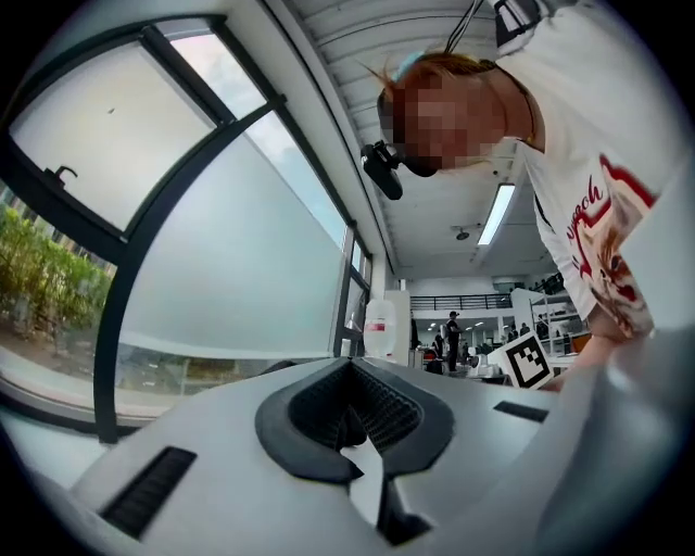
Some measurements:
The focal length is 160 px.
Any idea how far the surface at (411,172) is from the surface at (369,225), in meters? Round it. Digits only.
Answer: 1.0
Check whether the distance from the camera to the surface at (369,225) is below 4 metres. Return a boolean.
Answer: true
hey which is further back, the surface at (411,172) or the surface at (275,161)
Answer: surface at (411,172)
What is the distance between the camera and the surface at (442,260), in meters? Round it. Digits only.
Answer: 3.6
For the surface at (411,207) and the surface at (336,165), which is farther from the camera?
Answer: surface at (411,207)
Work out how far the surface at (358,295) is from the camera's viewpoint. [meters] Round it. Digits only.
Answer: 2.6
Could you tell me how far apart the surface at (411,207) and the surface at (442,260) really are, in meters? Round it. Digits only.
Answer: 1.9
